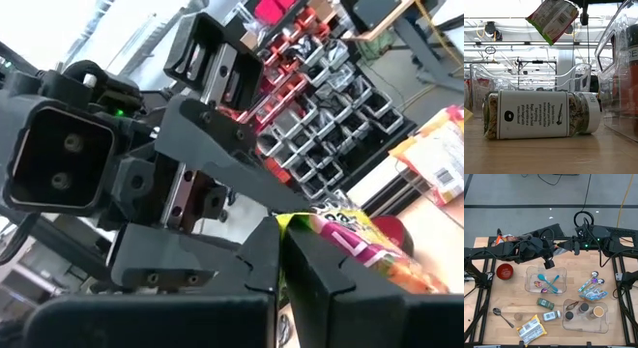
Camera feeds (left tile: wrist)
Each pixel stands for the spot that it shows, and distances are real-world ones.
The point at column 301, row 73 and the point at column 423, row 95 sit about 1.05 meters from each other.
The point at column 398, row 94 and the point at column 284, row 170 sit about 1.23 meters from each other.
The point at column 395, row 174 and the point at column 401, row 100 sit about 2.25 meters from each other.
